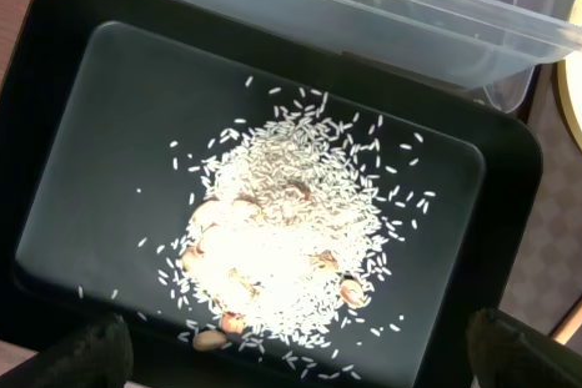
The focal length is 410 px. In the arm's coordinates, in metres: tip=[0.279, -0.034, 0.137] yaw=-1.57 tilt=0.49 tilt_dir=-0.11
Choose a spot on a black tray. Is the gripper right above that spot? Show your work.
Black tray: pixel (134, 64)
Spot straight below the gripper: (279, 254)
Error right in the image ≈ -0.087 m
Error up in the image ≈ 0.110 m
Image right, in the arm's axes = (cos(yaw), sin(yaw)) = (cos(-1.57), sin(-1.57)) = (0.001, -1.000)
Image up, in the arm's axes = (-sin(yaw), cos(yaw)) = (1.000, 0.001)
Move = error right · image right + error up · image up = -0.087 · (0.001, -1.000) + 0.110 · (1.000, 0.001) = (0.110, 0.087) m
Goal = tip + move = (0.279, -0.034) + (0.110, 0.087) = (0.389, 0.053) m
Distance to move = √(0.110² + 0.087²) = 0.140 m
Lined up (within 0.02 m)? 0.140 ≥ 0.02, so no
